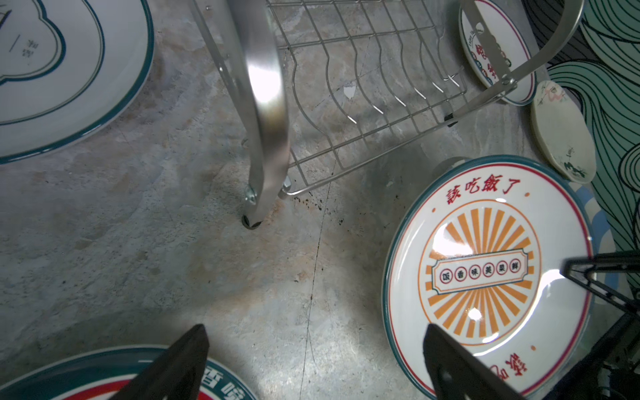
Would moving the gripper 200 millimeters in its pointing direction leave it still before the cream plate at pixel (487, 235)? True or false?
Answer:
false
In the image, to point at the teal-rimmed plate at pixel (76, 49), up or down for the end effector?
Answer:
The answer is up.
left or right of the gripper, the teal-and-red-rimmed plate at pixel (94, 374)?
Answer:
Left, I think.
Which way should the end effector shift to line up with the teal-rimmed plate at pixel (76, 49), left or right?
Answer:
Should be left.
how far do I still have to push forward to be even with the teal-and-red-rimmed plate at pixel (94, 374)
In mm, please.
Answer:
13 millimeters along the approach axis.
how far forward must the claw go to be level with the teal-rimmed plate at pixel (76, 49)
In mm, please.
Answer:
Roughly 136 millimeters ahead of the tips.
Lateral offset direction of the cream plate at pixel (487, 235) relative to the TCP: left or right?
Answer:
For the cream plate at pixel (487, 235), it's right.
